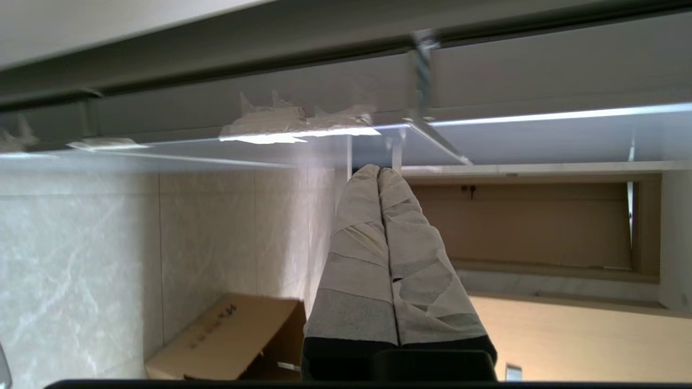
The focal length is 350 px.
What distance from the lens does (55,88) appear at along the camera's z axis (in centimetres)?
37.1

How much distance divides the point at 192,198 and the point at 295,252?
0.875 m

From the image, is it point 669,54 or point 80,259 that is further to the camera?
point 80,259

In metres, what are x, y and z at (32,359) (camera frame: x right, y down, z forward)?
(-0.899, 0.467, 1.015)

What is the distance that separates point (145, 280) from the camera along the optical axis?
133.9 cm

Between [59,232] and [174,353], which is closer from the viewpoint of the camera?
[59,232]

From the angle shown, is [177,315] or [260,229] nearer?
[177,315]

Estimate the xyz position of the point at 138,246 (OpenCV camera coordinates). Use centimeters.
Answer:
(-77.7, 18.9, 132.3)

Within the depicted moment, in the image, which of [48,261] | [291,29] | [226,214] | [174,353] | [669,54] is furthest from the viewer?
[226,214]

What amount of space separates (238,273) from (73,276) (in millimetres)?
763

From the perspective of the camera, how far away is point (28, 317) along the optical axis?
3.314ft

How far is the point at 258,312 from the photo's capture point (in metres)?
1.623

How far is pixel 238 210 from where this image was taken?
1830 millimetres

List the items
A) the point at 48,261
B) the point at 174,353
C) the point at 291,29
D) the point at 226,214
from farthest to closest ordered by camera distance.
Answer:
the point at 226,214
the point at 174,353
the point at 48,261
the point at 291,29

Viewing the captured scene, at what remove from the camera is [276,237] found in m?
2.126

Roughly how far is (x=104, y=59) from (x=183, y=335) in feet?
4.719

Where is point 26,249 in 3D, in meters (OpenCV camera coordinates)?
(-0.906, 0.153, 1.004)

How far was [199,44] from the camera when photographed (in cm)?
28.6

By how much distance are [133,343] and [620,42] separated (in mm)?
1565

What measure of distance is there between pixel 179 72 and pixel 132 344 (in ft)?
4.379

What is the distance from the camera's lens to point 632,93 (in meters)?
0.185

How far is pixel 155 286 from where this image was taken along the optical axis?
54.16 inches

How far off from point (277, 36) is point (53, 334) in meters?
1.278
